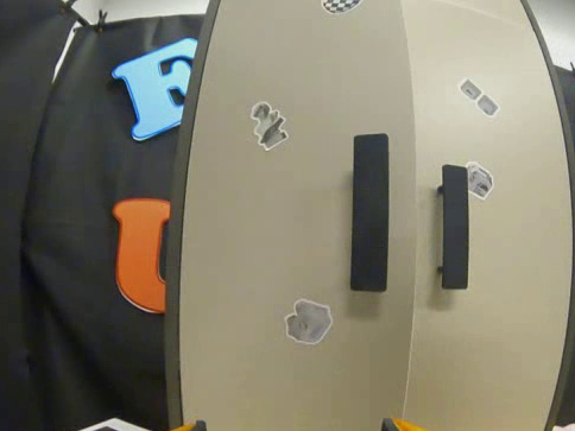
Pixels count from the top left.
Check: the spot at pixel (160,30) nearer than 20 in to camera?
Nope.
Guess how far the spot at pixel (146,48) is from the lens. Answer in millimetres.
~967 mm.
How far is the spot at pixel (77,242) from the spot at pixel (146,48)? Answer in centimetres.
~65.6 cm.
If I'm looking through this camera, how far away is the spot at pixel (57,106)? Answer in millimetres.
~862 mm.
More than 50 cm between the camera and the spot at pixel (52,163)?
Yep.
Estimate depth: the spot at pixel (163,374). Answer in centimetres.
~76.6 cm.
